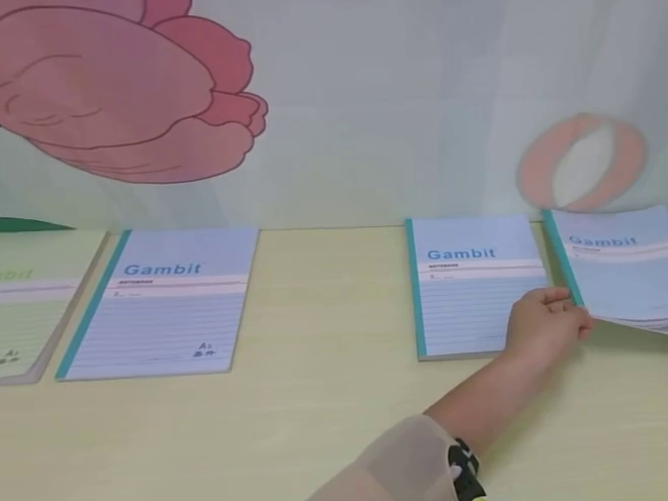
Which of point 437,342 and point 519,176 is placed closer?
point 437,342

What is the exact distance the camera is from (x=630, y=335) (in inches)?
18.17

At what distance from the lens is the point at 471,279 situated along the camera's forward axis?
20.68 inches

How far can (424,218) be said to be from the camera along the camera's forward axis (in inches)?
24.24

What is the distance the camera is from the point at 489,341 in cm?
47.2

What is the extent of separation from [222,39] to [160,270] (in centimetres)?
26.4

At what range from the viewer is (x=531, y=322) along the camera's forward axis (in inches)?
14.64

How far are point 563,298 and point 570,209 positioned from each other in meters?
0.19

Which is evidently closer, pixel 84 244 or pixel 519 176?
pixel 519 176

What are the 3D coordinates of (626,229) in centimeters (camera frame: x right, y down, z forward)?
(32.9, -2.9, 54.3)

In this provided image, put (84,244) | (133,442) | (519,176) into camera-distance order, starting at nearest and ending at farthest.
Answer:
(133,442)
(519,176)
(84,244)

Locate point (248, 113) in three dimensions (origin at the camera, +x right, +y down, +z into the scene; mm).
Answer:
(-73, -137, 520)

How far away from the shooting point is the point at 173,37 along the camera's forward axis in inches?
18.40

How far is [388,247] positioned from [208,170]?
20.1 centimetres

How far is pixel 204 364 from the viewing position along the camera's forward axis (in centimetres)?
50.3

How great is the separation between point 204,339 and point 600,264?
1.274 feet

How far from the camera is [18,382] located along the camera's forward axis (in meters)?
0.51

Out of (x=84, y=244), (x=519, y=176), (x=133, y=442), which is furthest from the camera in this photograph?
(x=84, y=244)

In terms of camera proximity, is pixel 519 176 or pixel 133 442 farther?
pixel 519 176

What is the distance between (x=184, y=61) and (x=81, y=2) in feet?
0.24

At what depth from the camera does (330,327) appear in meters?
0.52

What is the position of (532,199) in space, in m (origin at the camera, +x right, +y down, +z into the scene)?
(0.225, -0.066, 0.575)

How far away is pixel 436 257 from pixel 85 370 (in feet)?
1.13
